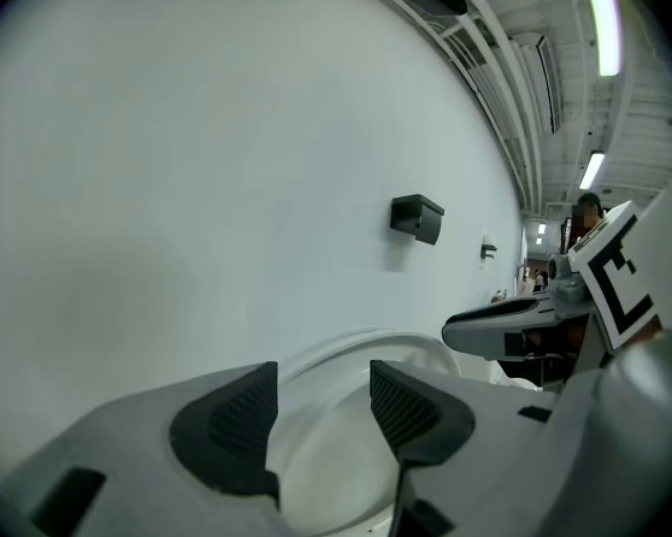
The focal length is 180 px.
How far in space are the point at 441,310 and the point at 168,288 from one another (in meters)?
1.087

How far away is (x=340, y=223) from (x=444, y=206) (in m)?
0.616

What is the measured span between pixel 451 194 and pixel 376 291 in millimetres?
674

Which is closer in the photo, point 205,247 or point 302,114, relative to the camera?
point 205,247

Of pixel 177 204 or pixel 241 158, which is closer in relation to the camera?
pixel 177 204

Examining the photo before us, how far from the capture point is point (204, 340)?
31.1cm

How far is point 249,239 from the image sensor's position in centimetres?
34.7

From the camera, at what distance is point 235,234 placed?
32.9cm

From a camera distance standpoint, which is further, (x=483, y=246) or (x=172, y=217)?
(x=483, y=246)

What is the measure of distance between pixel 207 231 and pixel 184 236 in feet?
0.148

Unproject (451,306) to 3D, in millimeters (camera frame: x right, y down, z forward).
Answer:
(669, 215, 958)

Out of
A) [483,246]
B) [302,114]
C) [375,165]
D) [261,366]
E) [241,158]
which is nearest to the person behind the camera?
[261,366]

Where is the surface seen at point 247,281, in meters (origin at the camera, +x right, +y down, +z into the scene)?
(-0.186, 0.026, 0.354)

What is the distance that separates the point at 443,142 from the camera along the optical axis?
74.3cm

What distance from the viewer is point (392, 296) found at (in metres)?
0.623

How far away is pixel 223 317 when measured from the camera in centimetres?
33.2

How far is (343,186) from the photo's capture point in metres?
0.458

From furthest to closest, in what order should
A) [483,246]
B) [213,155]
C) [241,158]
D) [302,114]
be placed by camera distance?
[483,246]
[302,114]
[241,158]
[213,155]

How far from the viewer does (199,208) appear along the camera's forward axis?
28.3 centimetres

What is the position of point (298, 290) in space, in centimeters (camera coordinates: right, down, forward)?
(-9.0, 5.3, 42.2)

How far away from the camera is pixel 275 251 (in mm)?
381

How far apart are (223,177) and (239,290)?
0.234 metres

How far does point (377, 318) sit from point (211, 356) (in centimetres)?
49.7
